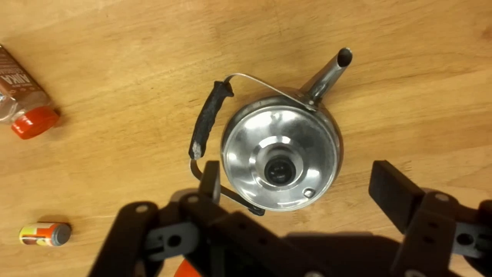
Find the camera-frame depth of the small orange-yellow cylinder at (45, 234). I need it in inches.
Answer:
14.2 inches from the camera.
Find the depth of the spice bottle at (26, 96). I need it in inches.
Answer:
12.0 inches from the camera.
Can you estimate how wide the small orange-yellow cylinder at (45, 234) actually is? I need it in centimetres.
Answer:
Close to 3.1 centimetres.
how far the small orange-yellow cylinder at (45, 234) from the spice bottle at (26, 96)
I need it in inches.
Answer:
Around 7.0 inches, point to point.
